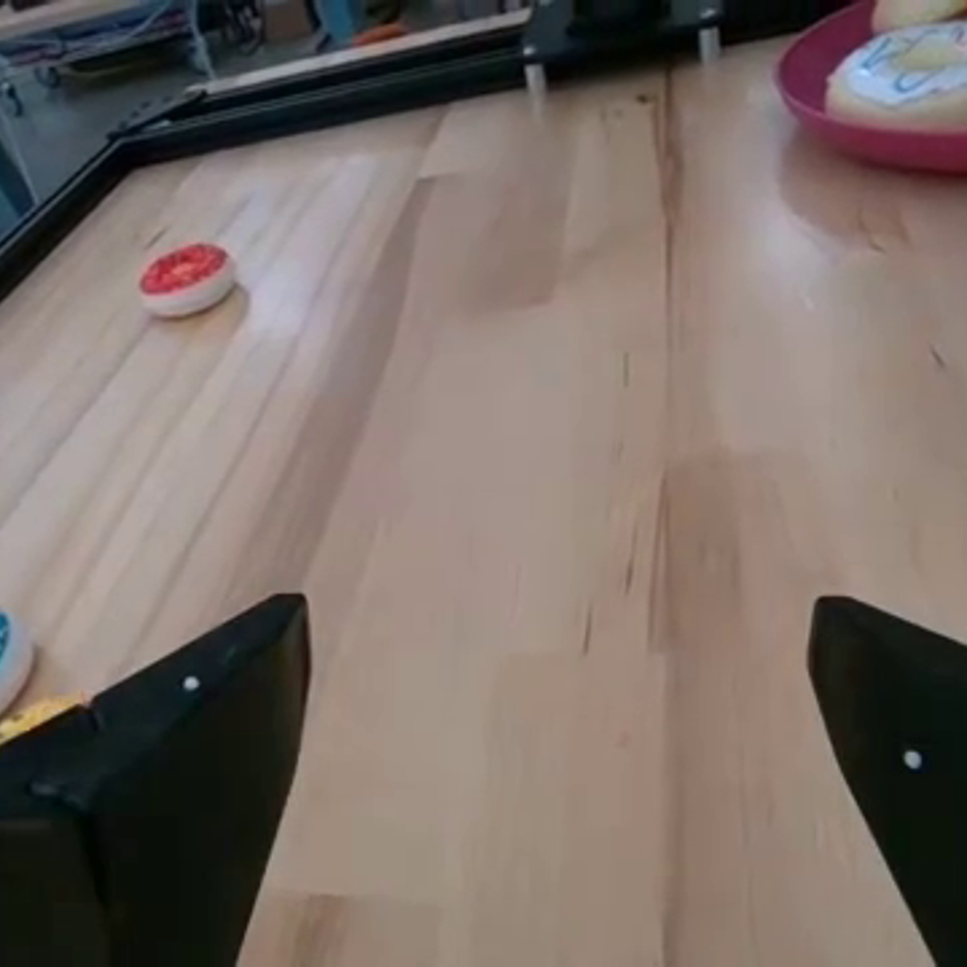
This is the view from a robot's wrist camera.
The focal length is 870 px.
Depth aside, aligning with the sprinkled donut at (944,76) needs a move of 174 millimeters right and 95 millimeters up.
